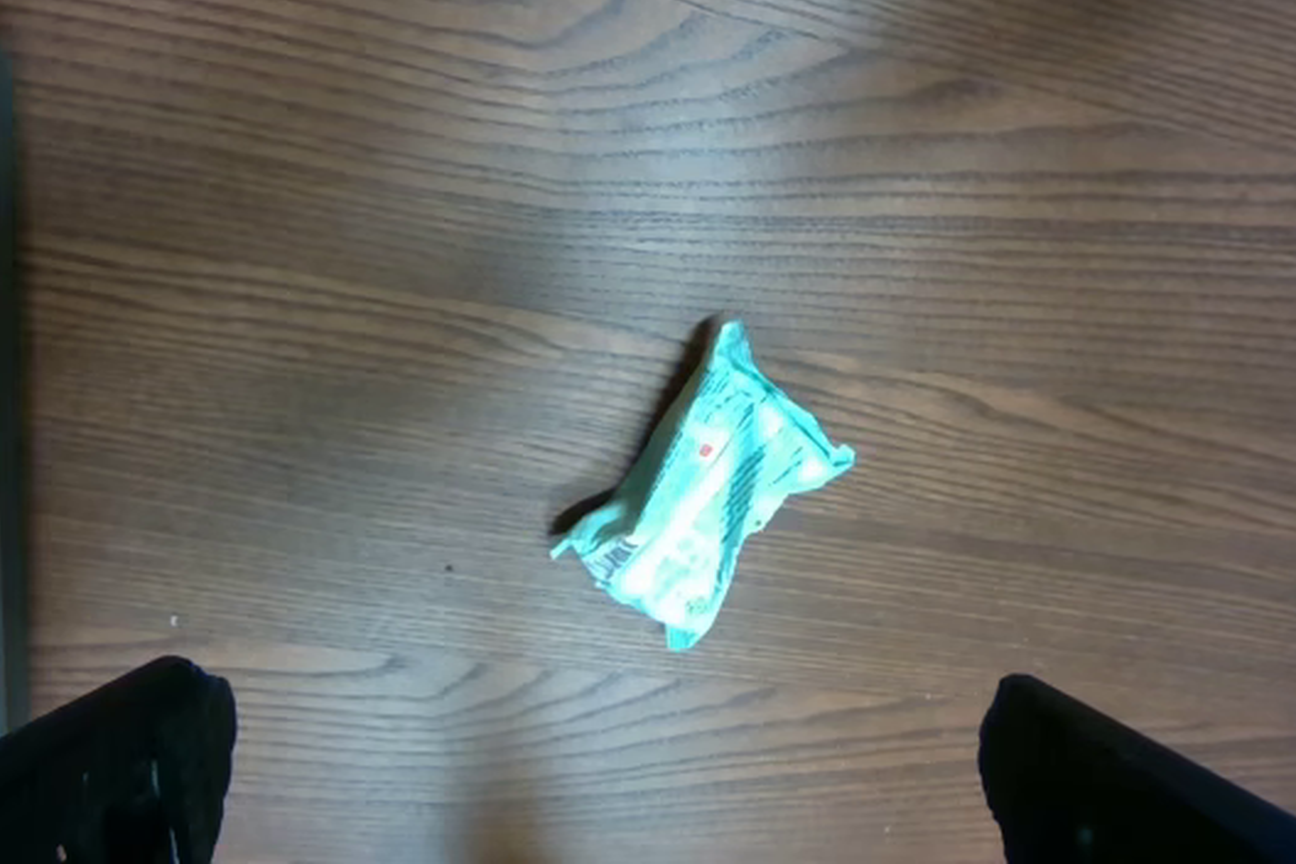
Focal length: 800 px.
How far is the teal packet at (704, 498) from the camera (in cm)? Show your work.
Physical size ≈ 11.1 cm
Edge pixels: (621, 603), (786, 395)
Size in pixels = sqrt((786 - 621)^2 + (603 - 395)^2) = 265 px
Distance = focal length * physical size / size in pixels = 800 * 11.1 / 265 = 33.5 cm
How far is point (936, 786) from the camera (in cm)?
42.1
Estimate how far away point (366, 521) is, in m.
0.337
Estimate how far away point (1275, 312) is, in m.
0.363
